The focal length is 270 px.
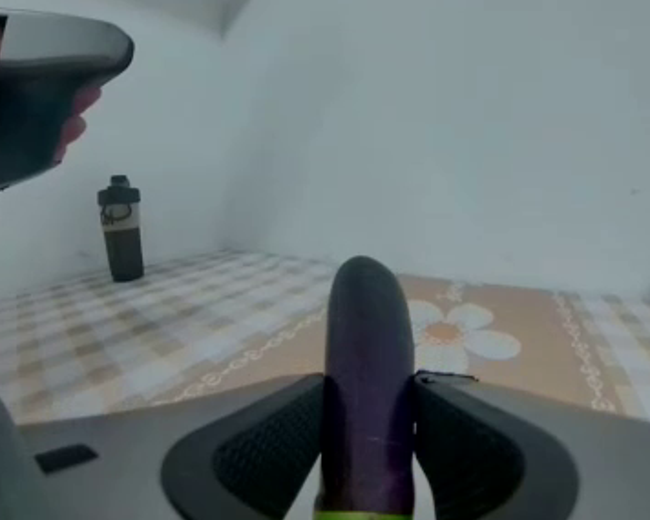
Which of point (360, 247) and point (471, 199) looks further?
point (360, 247)

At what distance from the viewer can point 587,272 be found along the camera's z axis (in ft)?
1.114

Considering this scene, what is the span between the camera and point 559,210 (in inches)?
13.80

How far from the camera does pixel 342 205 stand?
592 millimetres

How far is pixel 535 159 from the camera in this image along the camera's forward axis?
35.6 centimetres

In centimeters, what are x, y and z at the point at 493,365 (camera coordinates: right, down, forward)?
(16.1, 10.7, 23.1)

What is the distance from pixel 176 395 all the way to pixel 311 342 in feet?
0.484

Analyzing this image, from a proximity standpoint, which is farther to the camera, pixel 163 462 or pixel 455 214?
pixel 455 214

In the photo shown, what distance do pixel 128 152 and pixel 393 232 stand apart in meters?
0.686

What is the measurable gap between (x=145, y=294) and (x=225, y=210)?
43.0 centimetres

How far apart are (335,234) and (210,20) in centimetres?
82.4

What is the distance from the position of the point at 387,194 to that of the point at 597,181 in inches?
15.02

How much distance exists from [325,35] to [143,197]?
61.2 centimetres

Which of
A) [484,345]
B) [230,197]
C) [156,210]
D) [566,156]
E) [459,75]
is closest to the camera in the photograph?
[484,345]

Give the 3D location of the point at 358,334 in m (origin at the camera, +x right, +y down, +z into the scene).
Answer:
(0.014, 0.032, 0.114)

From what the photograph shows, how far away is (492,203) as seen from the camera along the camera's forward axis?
41.6cm

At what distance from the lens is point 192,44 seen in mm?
680

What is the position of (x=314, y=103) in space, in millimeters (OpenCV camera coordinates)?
(-31, -361, 584)

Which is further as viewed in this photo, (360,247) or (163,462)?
(360,247)

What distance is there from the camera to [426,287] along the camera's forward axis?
0.454 meters

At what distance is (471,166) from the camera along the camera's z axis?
1.386 feet

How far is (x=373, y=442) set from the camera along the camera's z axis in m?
0.089

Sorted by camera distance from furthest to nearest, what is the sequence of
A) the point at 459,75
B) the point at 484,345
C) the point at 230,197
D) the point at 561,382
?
the point at 230,197 > the point at 459,75 > the point at 484,345 > the point at 561,382
